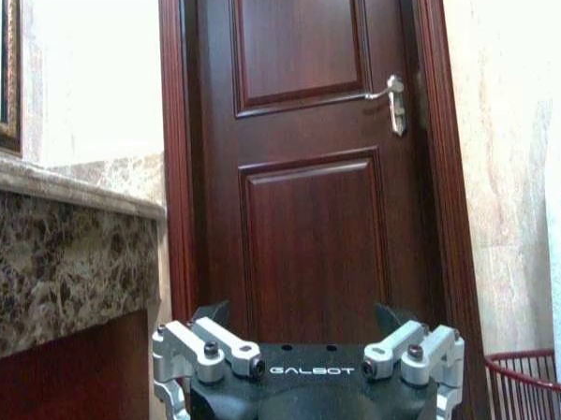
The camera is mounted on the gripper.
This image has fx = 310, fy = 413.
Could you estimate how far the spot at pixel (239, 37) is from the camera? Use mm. 1068mm from the camera.
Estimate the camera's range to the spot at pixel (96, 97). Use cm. I'd estimate 98.8cm.
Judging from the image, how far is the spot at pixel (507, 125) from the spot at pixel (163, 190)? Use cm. Around 102.1cm.
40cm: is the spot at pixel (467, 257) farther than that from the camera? Yes
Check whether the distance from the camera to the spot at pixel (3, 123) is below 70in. Yes
